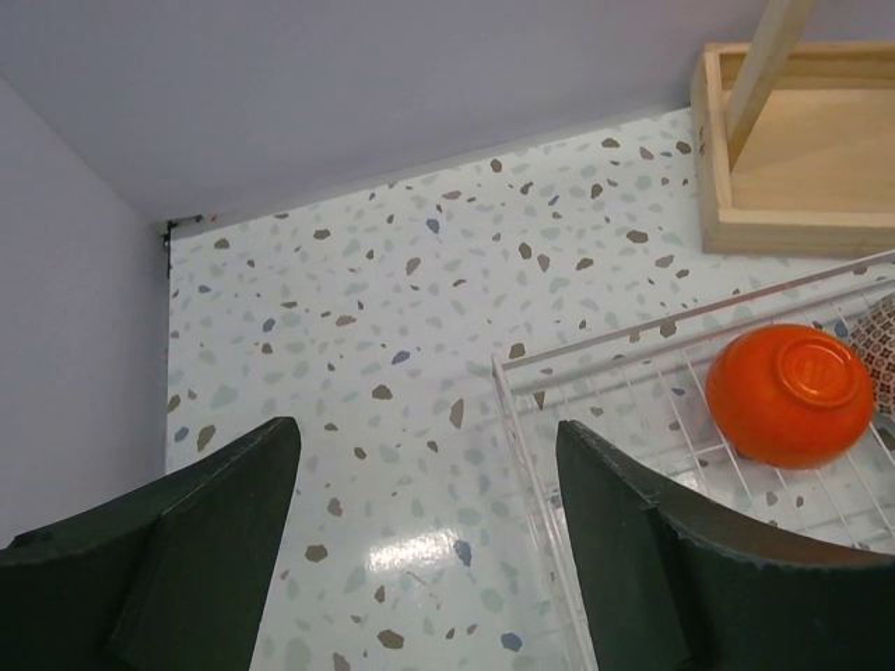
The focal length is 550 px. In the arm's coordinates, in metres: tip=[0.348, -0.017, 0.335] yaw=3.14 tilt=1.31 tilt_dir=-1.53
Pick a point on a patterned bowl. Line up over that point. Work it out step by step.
Patterned bowl: at (874, 329)
Spot straight below the gripper: (499, 552)
Offset right in the picture ≈ 0.288 m
Offset up in the picture ≈ 0.141 m
Picture right, in the arm's axes = (cos(yaw), sin(yaw)) = (cos(3.14), sin(3.14)) = (-1.000, 0.002)
Picture up, in the arm's axes = (-sin(yaw), cos(yaw)) = (-0.002, -1.000)
Move = offset right × picture right + offset up × picture up = 0.288 × (-1.000, 0.002) + 0.141 × (-0.002, -1.000) = (-0.288, -0.140) m
Target = tip + move = (0.348, -0.017) + (-0.288, -0.140) = (0.060, -0.157) m
Distance to move = √((-0.288)² + (-0.140)²) = 0.320 m
Already lined up (within 0.02 m)? 0.320 ≥ 0.02, so no
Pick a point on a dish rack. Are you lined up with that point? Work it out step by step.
Dish rack: at (632, 383)
Spot straight below the gripper: (499, 552)
Offset right in the picture ≈ 0.123 m
Offset up in the picture ≈ 0.137 m
Picture right, in the arm's axes = (cos(yaw), sin(yaw)) = (cos(3.14), sin(3.14)) = (-1.000, 0.002)
Picture up, in the arm's axes = (-sin(yaw), cos(yaw)) = (-0.002, -1.000)
Move = offset right × picture right + offset up × picture up = 0.123 × (-1.000, 0.002) + 0.137 × (-0.002, -1.000) = (-0.123, -0.137) m
Target = tip + move = (0.348, -0.017) + (-0.123, -0.137) = (0.225, -0.154) m
Distance to move = √((-0.123)² + (-0.137)²) = 0.184 m
Lined up (within 0.02 m)? 0.184 ≥ 0.02, so no
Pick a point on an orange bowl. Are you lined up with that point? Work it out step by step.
Orange bowl: at (788, 387)
Spot straight below the gripper: (499, 552)
Offset right in the picture ≈ 0.201 m
Offset up in the picture ≈ 0.087 m
Picture right, in the arm's axes = (cos(yaw), sin(yaw)) = (cos(3.14), sin(3.14)) = (-1.000, 0.002)
Picture up, in the arm's axes = (-sin(yaw), cos(yaw)) = (-0.002, -1.000)
Move = offset right × picture right + offset up × picture up = 0.201 × (-1.000, 0.002) + 0.087 × (-0.002, -1.000) = (-0.201, -0.087) m
Target = tip + move = (0.348, -0.017) + (-0.201, -0.087) = (0.147, -0.104) m
Distance to move = √((-0.201)² + (-0.087)²) = 0.219 m
Lined up (within 0.02 m)? 0.219 ≥ 0.02, so no
